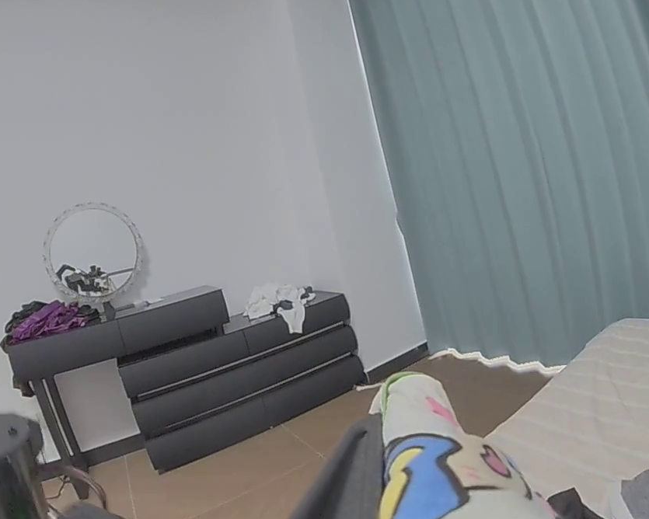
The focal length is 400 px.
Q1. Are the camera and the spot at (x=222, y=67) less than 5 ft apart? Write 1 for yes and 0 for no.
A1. 0

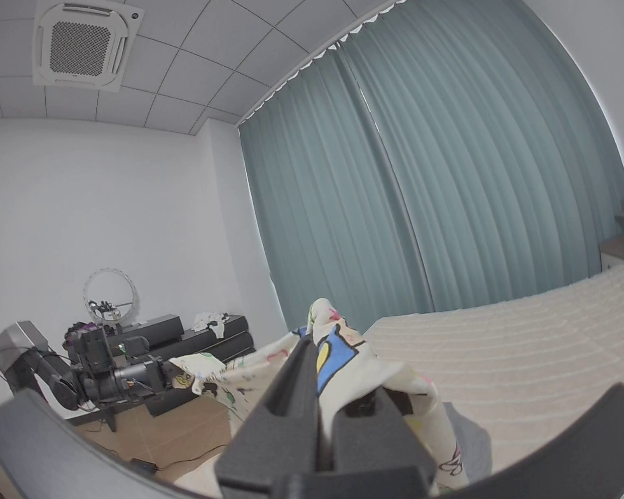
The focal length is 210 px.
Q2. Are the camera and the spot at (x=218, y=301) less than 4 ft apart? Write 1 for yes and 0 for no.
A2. 0

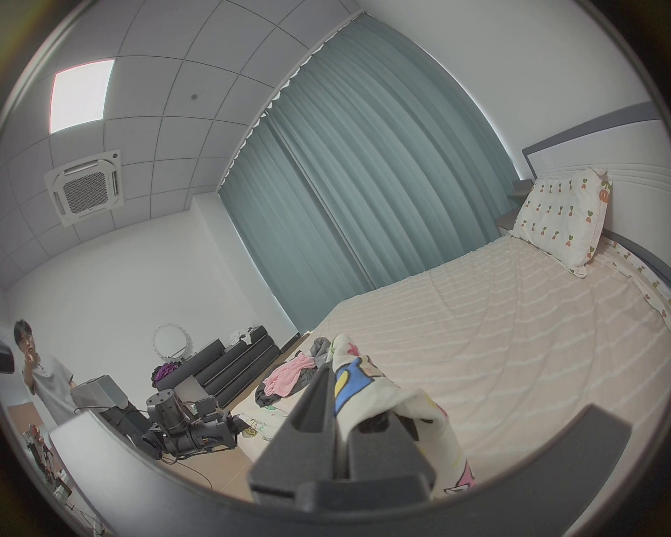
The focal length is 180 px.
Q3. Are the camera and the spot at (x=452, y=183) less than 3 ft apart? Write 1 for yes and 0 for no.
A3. 0

